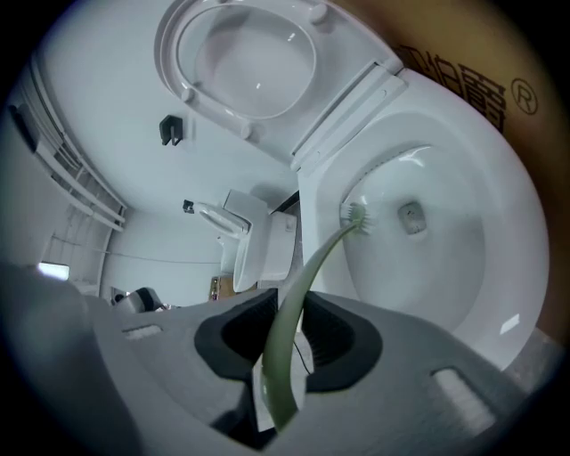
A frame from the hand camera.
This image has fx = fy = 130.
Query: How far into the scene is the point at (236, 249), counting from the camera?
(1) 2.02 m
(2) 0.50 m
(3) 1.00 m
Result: 1
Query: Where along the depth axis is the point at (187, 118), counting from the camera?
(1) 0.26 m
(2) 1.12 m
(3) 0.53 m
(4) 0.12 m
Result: 3
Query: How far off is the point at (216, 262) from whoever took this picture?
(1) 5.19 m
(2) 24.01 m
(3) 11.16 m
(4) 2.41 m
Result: 4
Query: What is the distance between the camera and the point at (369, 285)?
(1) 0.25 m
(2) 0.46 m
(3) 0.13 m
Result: 1
